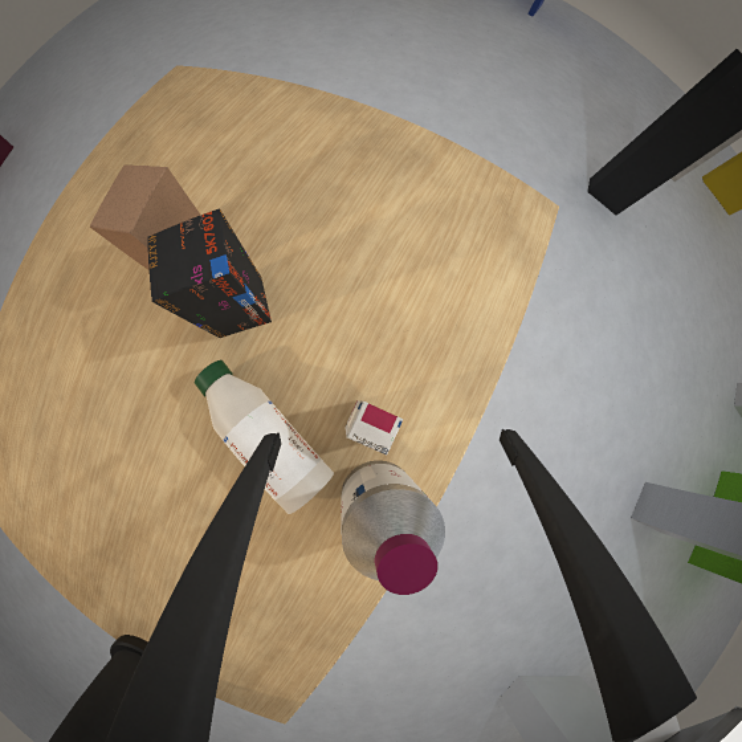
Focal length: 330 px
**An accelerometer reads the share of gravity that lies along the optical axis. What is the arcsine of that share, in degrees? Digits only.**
83

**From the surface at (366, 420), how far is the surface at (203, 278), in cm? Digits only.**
13

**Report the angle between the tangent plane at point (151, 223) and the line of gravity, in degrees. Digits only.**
0

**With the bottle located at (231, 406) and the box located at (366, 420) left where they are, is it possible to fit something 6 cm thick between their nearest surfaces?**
no

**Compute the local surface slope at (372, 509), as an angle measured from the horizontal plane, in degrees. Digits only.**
55

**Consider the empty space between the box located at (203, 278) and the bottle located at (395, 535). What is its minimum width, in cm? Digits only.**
14

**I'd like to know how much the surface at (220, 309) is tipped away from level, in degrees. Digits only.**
90

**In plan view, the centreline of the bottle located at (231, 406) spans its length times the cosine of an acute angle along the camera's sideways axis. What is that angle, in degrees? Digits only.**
48

